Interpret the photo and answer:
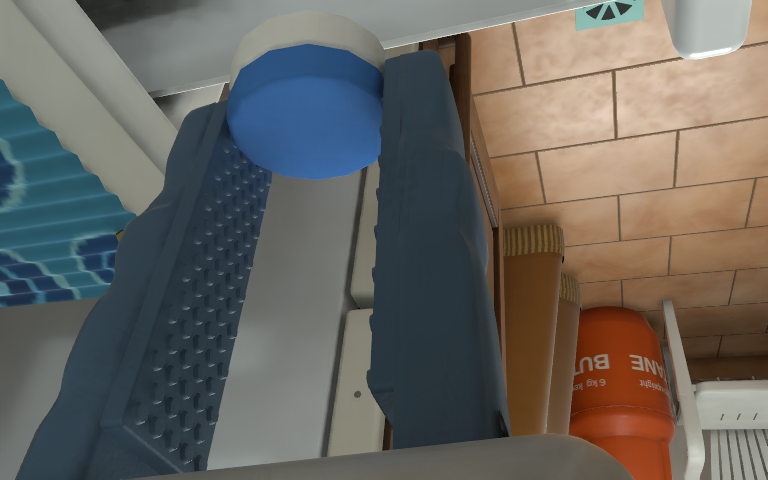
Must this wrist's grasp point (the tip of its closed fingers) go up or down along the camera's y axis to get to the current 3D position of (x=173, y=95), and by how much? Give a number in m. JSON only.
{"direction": "up", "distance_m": 0.026}

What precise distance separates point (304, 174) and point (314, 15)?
0.034 m

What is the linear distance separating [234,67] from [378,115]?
3.1cm

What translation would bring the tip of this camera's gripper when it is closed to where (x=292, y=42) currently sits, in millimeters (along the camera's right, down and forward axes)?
(-20, -8, -16)

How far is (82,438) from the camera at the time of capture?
0.265 ft

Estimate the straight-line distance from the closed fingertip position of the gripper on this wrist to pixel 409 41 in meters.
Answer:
0.075

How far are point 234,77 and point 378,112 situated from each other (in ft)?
0.097

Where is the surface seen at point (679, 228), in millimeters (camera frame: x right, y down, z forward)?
(723, -28, 1543)

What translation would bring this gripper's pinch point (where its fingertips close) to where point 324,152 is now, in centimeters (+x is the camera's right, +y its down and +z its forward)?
(-1.5, 1.1, -0.1)

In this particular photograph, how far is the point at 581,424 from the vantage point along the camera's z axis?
1705mm

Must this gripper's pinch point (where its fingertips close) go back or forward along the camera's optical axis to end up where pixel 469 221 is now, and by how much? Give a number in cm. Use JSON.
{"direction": "back", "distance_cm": 3.9}

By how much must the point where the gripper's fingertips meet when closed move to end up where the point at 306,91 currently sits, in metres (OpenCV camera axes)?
(-0.017, 0.002, -0.017)

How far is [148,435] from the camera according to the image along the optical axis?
87 millimetres

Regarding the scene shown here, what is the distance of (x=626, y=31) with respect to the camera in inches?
43.89

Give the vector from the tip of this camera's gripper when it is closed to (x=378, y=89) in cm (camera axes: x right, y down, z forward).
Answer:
(-0.4, 0.0, -1.4)

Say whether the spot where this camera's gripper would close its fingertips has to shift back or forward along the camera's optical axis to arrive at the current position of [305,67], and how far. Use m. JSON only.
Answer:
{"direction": "back", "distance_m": 0.020}

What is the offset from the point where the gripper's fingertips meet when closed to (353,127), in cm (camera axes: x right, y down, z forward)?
(-0.9, 0.6, -0.7)

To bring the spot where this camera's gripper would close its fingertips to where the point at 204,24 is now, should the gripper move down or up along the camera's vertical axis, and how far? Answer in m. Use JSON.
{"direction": "up", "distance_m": 0.055}

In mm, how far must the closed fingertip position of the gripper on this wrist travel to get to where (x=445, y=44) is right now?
763

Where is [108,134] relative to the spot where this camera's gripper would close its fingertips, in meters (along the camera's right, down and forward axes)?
(-0.081, -0.001, 0.045)
